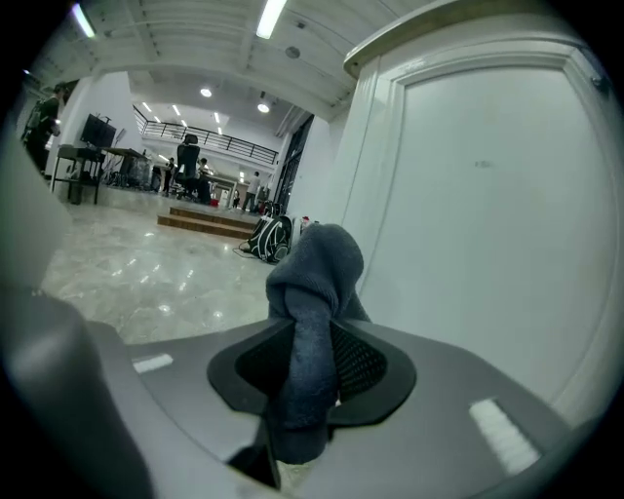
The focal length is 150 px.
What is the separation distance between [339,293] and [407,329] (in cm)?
6.4

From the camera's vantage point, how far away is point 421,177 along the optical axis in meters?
0.102

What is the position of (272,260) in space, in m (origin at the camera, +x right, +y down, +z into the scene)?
(-0.348, 0.120, 1.141)

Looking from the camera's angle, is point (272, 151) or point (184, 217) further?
point (272, 151)

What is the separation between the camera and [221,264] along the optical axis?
0.851 meters

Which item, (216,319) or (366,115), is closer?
(366,115)

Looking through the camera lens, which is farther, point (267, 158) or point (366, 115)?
point (267, 158)

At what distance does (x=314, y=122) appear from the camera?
307.1 cm

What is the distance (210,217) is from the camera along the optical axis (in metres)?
1.625

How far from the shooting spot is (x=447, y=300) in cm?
7.7

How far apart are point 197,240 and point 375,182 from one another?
151.7 cm

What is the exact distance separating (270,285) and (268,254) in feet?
3.441

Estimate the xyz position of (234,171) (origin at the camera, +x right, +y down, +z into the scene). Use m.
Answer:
(-3.063, -2.809, 4.747)

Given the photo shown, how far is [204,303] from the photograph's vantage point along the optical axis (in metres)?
0.467

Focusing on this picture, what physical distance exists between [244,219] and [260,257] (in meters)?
1.077

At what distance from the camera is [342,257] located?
9.9 cm

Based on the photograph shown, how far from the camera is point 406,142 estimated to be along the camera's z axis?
0.113 m
